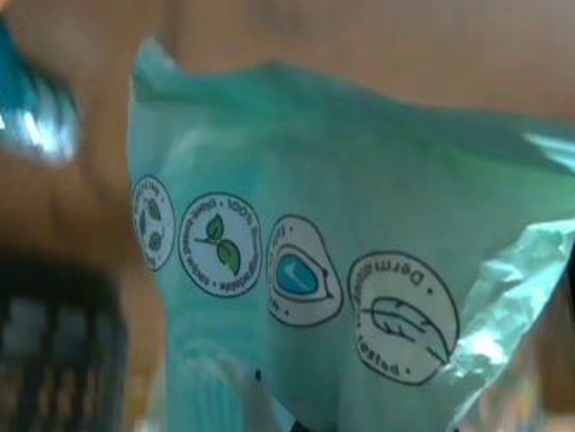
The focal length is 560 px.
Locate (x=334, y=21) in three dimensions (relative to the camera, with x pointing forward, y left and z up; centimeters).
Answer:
(22.2, -1.9, 7.6)

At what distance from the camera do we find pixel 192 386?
0.314ft

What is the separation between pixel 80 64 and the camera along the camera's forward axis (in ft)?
0.86

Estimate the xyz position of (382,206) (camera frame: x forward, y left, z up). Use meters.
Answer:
(0.073, -0.013, 0.001)

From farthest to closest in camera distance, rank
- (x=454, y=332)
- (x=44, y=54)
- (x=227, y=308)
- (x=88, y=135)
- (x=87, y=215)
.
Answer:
1. (x=87, y=215)
2. (x=88, y=135)
3. (x=44, y=54)
4. (x=227, y=308)
5. (x=454, y=332)

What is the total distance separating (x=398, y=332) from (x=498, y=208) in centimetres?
2.0

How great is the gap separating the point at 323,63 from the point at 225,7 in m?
0.05

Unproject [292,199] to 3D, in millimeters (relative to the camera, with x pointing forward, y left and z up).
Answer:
(81, -1, 2)

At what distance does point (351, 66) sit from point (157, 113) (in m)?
0.17

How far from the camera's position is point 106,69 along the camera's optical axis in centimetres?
26.4

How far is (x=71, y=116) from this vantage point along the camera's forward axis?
277 millimetres

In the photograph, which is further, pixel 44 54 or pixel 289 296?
pixel 44 54

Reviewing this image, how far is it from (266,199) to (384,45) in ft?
0.55

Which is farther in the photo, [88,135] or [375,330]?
[88,135]

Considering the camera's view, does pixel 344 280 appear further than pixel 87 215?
No

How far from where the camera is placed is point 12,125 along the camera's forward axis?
26.0 cm

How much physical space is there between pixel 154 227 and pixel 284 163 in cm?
2.8

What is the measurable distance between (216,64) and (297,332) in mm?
196

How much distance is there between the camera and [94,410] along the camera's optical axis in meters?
0.47

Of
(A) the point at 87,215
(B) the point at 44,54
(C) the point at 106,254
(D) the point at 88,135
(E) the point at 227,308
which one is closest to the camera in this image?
(E) the point at 227,308

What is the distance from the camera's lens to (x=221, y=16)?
226 mm

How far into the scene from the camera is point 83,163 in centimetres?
34.5

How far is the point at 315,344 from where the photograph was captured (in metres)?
0.08
